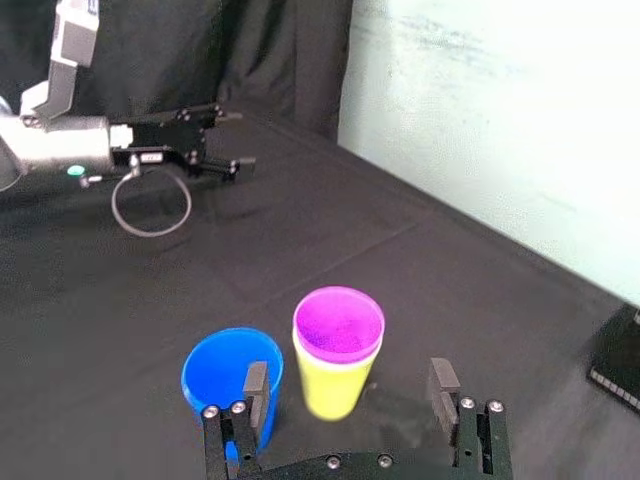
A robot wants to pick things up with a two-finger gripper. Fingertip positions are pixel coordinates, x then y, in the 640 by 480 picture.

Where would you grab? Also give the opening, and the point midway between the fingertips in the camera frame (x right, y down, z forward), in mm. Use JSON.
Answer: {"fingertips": [[279, 339], [391, 354]], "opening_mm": 84, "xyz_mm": [9, 75, 293]}

